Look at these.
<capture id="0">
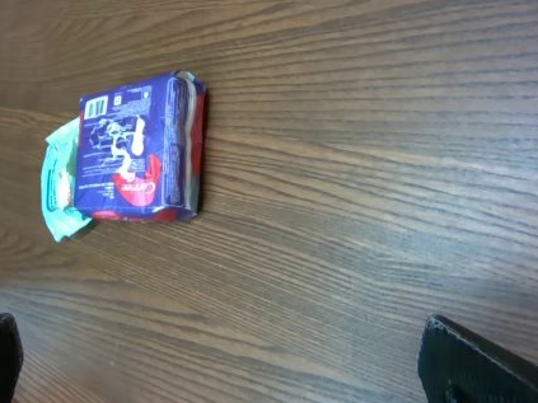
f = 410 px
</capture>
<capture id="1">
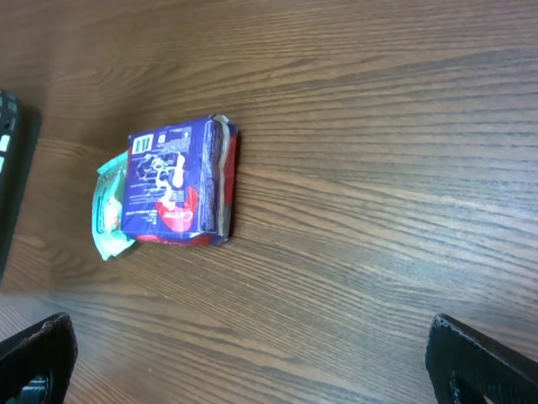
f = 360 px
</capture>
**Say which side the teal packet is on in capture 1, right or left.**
left

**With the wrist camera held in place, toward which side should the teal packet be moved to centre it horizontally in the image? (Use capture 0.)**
right

